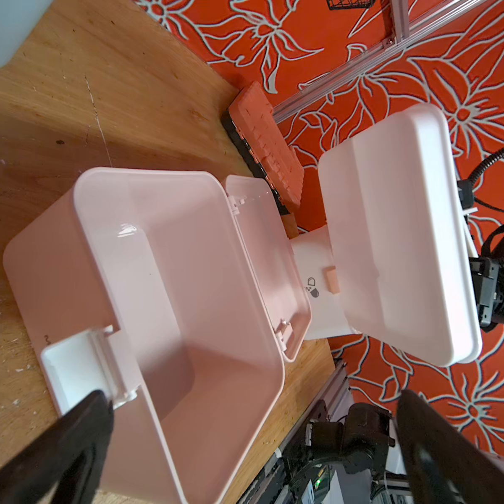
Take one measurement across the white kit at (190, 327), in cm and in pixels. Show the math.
Physical size ≈ 33.9 cm
Edge pixels: (39, 359), (469, 270)
Size in the image = √((469 - 39)² + (359 - 270)²) = 439 px
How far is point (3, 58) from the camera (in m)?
0.248
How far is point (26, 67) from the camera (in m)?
0.285
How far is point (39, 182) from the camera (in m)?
0.266
